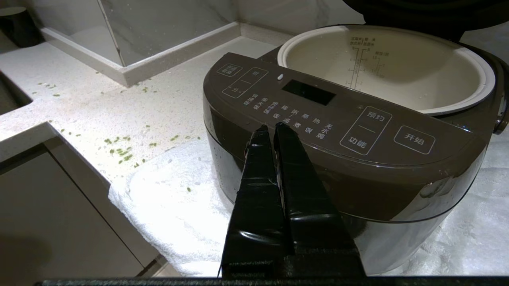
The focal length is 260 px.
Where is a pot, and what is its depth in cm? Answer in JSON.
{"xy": [397, 59], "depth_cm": 38.5}
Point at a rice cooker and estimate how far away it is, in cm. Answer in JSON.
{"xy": [342, 131], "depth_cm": 17.4}
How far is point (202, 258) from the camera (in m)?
0.304
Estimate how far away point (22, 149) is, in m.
0.506
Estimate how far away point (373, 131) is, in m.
0.170
